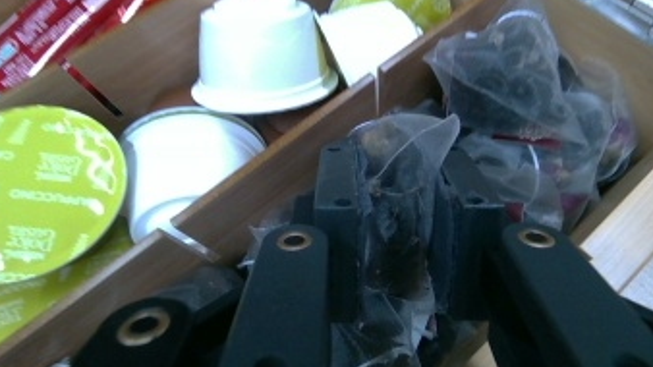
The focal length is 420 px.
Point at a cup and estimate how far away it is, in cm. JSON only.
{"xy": [267, 74], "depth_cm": 13.4}
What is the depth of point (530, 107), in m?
0.119
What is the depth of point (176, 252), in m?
0.108
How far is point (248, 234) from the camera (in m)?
0.124
